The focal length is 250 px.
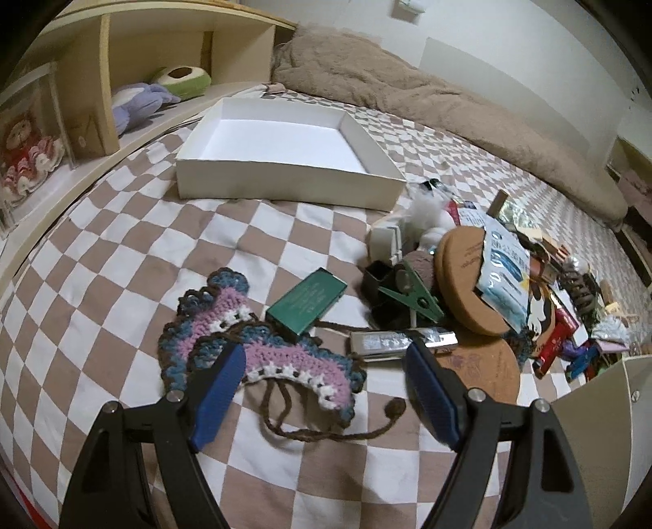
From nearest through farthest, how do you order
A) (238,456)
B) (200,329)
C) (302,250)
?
(238,456) < (200,329) < (302,250)

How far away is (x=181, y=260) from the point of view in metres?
0.187

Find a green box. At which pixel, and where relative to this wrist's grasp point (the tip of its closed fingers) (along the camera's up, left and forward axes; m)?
[306, 303], offset (0.017, 0.012, 0.047)

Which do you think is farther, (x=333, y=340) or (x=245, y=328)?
(x=333, y=340)

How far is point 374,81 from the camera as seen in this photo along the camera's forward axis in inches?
25.89

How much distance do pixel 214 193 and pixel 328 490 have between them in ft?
0.924

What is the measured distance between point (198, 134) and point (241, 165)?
0.139m

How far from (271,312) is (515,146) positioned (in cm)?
109.4

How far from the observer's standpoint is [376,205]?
0.298 meters

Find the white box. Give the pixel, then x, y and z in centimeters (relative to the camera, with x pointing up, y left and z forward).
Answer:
[285,154], at (19.5, 6.0, 35.4)

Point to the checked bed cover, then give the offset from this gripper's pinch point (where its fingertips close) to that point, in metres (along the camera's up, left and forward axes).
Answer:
[122, 252], offset (0.059, 0.186, 0.044)

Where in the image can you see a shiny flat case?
(390,339)

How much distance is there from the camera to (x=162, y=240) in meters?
0.194

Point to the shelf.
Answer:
(82, 81)

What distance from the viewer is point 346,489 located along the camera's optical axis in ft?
0.355

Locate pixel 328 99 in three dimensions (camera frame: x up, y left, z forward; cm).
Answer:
(61.0, -1.7, 69.2)

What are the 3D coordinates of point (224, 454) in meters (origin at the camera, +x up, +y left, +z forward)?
(-0.099, 0.056, 0.108)

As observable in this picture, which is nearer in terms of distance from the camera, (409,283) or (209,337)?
(209,337)

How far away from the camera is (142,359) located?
0.419 feet

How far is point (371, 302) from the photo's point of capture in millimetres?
207

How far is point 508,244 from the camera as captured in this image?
189mm

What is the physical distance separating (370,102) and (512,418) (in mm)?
929
